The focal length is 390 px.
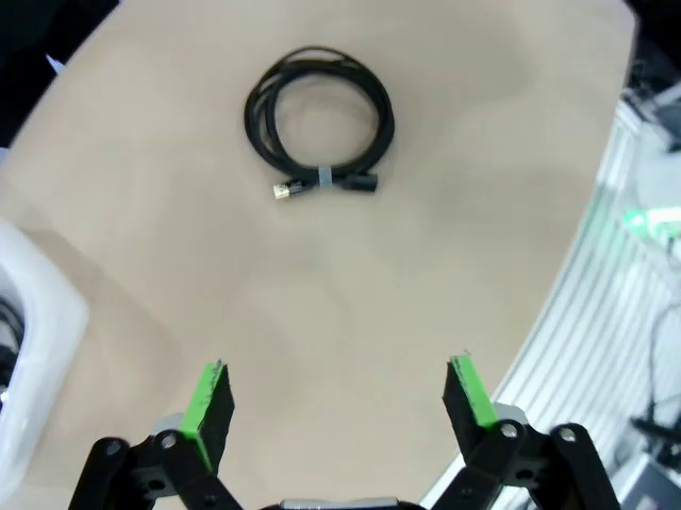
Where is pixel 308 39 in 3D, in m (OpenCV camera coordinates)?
(-0.033, -0.232, 0.358)

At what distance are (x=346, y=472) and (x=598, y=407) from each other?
46.7 centimetres

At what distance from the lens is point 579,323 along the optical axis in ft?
1.691

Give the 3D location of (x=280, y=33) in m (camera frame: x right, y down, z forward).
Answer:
(-0.063, -0.241, 0.356)

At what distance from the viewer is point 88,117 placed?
33.2 cm

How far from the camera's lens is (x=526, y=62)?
38.1 cm

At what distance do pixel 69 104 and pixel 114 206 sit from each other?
0.148 meters

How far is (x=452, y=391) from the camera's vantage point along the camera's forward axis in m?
0.128

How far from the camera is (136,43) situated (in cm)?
34.2

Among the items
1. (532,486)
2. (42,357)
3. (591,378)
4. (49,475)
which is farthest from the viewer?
(591,378)

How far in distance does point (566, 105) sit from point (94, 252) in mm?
546

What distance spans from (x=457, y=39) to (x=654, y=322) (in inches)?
23.52

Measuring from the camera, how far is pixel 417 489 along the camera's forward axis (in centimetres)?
33.5

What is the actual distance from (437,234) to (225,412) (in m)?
0.278

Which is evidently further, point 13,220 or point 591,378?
point 591,378

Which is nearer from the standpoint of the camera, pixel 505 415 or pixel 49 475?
pixel 505 415

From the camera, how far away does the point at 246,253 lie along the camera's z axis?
1.106 feet

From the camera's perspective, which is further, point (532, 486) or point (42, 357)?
point (42, 357)

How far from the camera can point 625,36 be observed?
0.408m

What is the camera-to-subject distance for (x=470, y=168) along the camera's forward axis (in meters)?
0.362

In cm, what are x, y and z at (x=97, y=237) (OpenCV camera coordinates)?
(-23.7, -2.3, 32.5)

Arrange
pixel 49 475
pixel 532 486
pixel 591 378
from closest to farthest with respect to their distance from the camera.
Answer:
pixel 532 486 < pixel 49 475 < pixel 591 378

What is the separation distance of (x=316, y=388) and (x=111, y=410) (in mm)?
208
